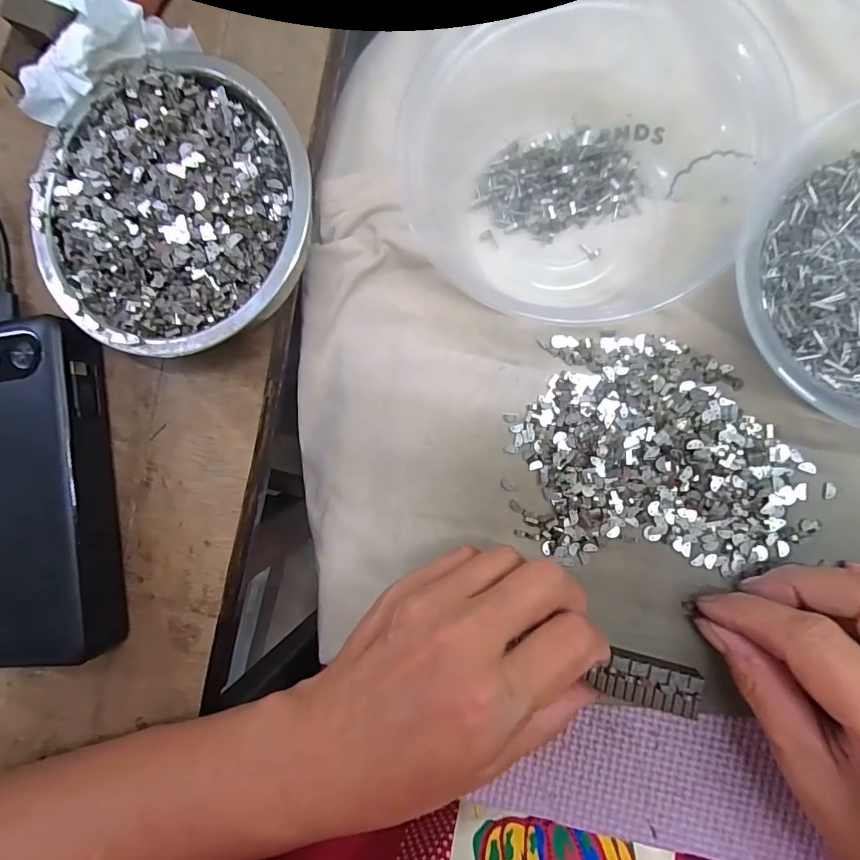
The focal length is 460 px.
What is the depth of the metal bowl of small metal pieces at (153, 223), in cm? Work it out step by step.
Edges: (171, 52), (169, 357)
Physical size ≈ 13.7 cm
Apparent size = sqrt((171 - 169)^2 + (357 - 52)^2) = 305 px
Depth = focal length * physical size / apparent size = 460 * 13.7 / 305 = 20.7 cm
